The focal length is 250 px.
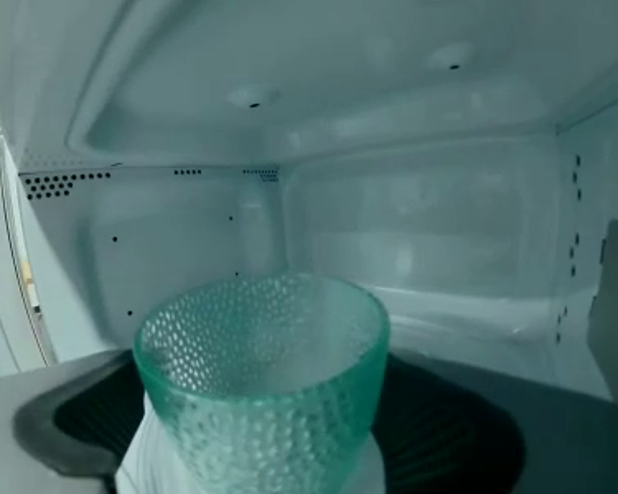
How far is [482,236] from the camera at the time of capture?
0.212m

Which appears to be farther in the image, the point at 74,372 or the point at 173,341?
the point at 173,341

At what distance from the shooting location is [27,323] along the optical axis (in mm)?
94

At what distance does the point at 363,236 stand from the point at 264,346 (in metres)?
0.192

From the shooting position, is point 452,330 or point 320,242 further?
point 320,242

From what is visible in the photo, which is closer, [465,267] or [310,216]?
[465,267]

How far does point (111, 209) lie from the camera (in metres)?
0.140

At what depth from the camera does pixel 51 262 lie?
10.4 centimetres

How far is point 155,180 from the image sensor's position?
0.171m

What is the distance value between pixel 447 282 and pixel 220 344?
0.726ft

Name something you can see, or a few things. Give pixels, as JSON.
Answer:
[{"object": "green dimpled cup", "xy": [262, 384]}]

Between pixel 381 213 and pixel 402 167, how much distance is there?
5.0 cm

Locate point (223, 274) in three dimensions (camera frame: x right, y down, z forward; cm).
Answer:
(-8.9, 3.0, 25.0)

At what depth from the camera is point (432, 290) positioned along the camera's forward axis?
24.6cm

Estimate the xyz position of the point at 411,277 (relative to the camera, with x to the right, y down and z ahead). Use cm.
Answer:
(10.4, 3.1, 25.5)

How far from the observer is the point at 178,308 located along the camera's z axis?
86mm

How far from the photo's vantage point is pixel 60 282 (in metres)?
0.109
